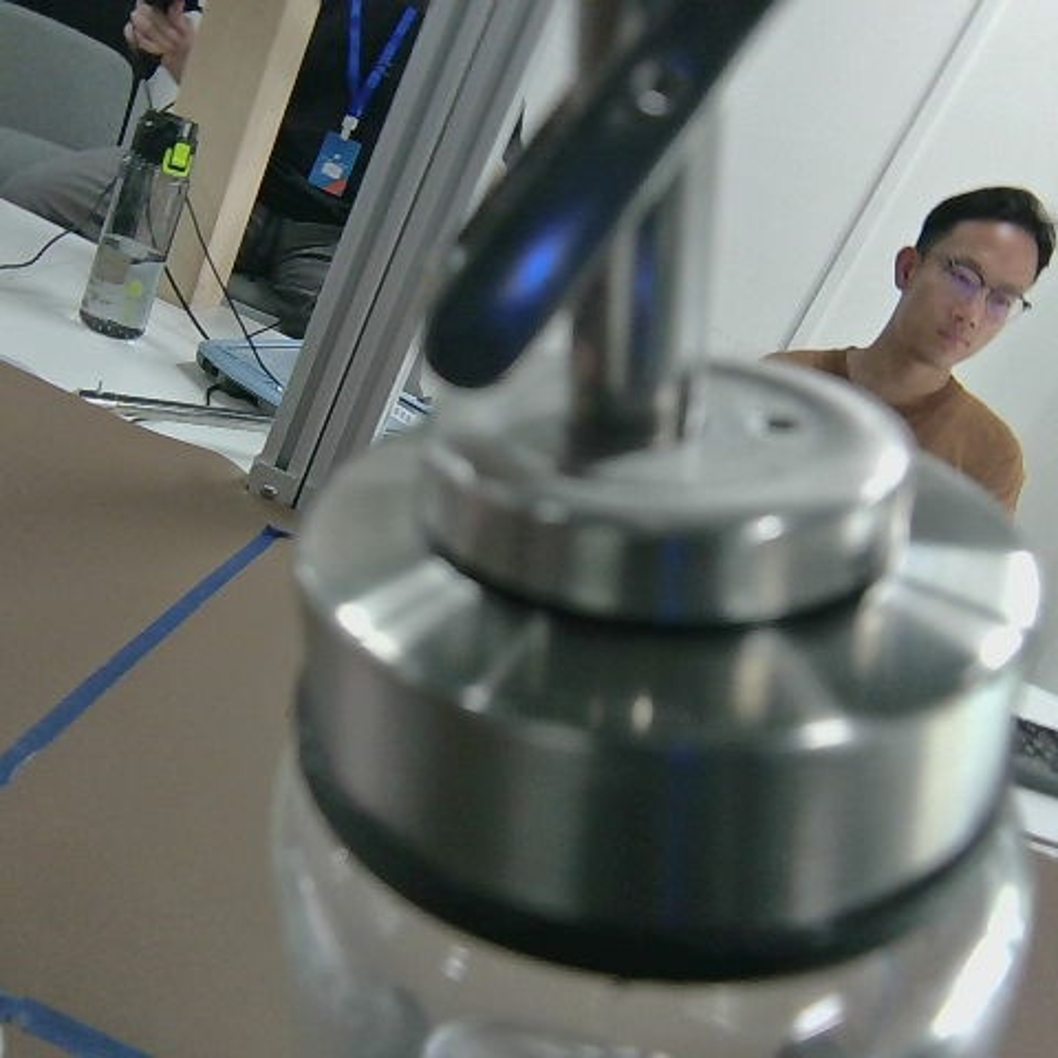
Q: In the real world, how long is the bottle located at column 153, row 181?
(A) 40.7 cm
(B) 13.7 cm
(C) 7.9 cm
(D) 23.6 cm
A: (D) 23.6 cm
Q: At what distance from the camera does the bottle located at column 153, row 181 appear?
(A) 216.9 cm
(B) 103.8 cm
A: (B) 103.8 cm
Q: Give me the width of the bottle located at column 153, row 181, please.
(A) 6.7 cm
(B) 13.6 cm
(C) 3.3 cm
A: (A) 6.7 cm
